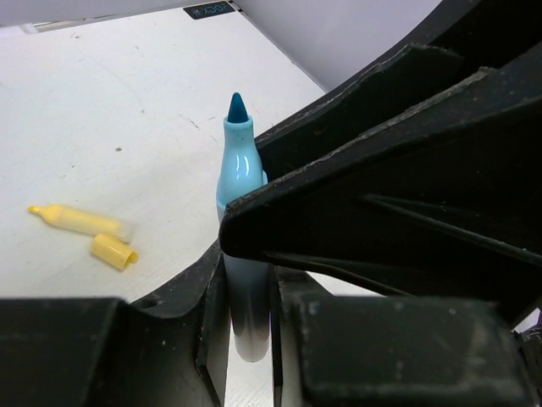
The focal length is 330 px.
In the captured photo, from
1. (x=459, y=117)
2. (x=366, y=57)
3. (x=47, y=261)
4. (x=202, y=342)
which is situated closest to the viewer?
(x=459, y=117)

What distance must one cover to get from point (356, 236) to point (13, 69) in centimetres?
50.4

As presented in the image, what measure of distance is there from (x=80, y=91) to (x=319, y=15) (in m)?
0.44

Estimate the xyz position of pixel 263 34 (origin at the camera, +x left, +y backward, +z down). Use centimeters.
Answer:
(0.2, -65.4, -34.1)

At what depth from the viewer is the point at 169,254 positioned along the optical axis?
36.7 cm

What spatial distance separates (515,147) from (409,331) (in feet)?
0.17

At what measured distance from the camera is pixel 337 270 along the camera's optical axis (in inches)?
3.46

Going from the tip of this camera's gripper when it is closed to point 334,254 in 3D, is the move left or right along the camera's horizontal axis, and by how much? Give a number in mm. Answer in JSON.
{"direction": "right", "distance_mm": 24}

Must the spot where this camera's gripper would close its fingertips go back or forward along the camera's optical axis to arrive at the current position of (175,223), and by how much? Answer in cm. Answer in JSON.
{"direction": "forward", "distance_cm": 23.9}

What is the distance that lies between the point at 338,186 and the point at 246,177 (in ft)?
0.09

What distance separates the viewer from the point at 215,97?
1.685 ft

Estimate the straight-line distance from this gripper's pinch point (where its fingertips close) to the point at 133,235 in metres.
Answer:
0.25

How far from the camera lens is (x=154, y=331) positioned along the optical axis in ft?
0.17

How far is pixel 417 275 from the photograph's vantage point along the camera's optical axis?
0.09m

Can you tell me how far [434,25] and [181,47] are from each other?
531 millimetres

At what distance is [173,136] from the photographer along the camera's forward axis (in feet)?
1.47

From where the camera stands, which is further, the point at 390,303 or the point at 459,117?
the point at 459,117

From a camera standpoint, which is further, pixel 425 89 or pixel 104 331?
pixel 425 89

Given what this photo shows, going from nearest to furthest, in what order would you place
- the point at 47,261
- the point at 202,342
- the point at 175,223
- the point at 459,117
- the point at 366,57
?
the point at 459,117, the point at 202,342, the point at 47,261, the point at 175,223, the point at 366,57

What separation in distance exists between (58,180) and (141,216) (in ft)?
0.32

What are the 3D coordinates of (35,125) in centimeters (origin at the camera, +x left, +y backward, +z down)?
(26.9, -38.6, -9.6)

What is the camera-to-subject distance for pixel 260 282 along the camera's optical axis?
0.11 meters

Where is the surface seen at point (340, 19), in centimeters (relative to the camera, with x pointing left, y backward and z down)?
(-13.8, -59.8, -33.9)

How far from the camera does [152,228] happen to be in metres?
0.38

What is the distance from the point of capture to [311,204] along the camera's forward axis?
0.08 metres

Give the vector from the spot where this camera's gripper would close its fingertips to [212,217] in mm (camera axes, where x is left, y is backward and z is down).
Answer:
(58, -260, -3)

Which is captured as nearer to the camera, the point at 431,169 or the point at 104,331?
the point at 104,331
